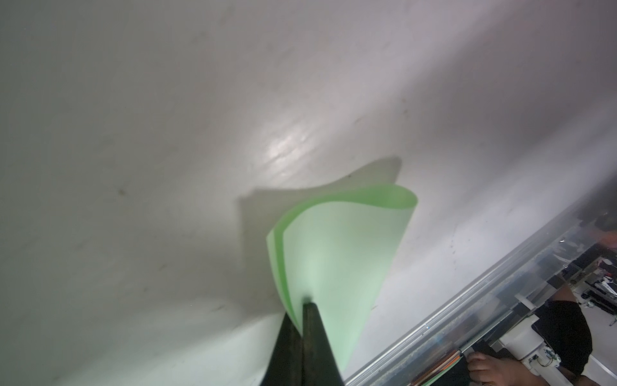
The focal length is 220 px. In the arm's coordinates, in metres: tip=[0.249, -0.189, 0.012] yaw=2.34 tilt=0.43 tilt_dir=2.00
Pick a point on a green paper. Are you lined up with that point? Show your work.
Green paper: pixel (333, 242)
Where the gripper would land: (300, 300)
Offset right in the image ≈ 0.013 m
Offset up in the image ≈ 0.035 m
Image right, in the arm's axes = (cos(yaw), sin(yaw)) = (cos(2.34), sin(2.34)) = (-0.696, 0.718)
Image up, in the arm's axes = (-sin(yaw), cos(yaw)) = (-0.718, -0.696)
Move = offset right · image right + offset up · image up = 0.013 · (-0.696, 0.718) + 0.035 · (-0.718, -0.696) = (-0.034, -0.015) m
Target = tip + move = (0.249, -0.189) + (-0.034, -0.015) = (0.215, -0.204) m
Length of the move = √((-0.034)² + (-0.015)²) = 0.037 m
Lined up (within 0.02 m)? 0.037 ≥ 0.02, so no
